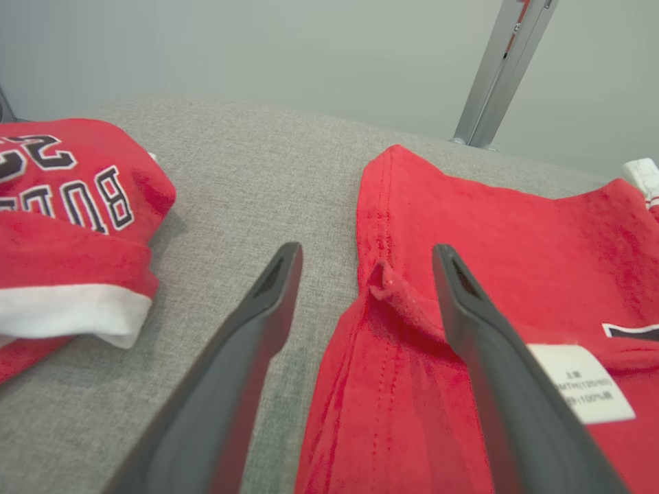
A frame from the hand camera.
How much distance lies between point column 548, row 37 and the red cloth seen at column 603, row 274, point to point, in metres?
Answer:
Roughly 0.479m.
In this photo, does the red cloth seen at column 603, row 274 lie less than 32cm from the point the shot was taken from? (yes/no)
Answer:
yes
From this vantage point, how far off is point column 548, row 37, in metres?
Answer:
It's 0.468m away.
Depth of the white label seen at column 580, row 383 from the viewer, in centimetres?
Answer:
Around 11.2cm.
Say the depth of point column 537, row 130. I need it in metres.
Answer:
It's 0.565m away.
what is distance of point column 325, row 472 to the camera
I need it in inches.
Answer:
I'd estimate 4.0in.
